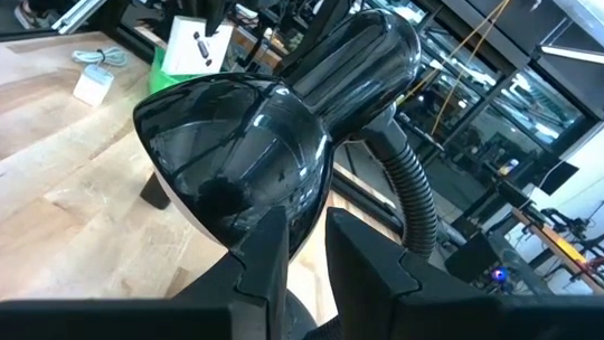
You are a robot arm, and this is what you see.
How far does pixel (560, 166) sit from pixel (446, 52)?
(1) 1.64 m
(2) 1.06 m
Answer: 1
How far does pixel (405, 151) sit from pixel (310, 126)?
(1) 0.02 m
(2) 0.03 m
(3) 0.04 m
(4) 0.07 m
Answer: 4
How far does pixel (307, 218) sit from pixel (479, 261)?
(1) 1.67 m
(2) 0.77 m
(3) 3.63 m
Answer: 3
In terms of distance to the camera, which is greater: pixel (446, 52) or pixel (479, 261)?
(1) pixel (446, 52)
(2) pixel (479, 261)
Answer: 1
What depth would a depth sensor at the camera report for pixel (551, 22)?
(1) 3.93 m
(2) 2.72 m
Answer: 1
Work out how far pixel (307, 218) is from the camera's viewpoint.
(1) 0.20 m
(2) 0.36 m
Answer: 1
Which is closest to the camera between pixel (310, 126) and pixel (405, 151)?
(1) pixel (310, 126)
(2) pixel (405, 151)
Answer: 1
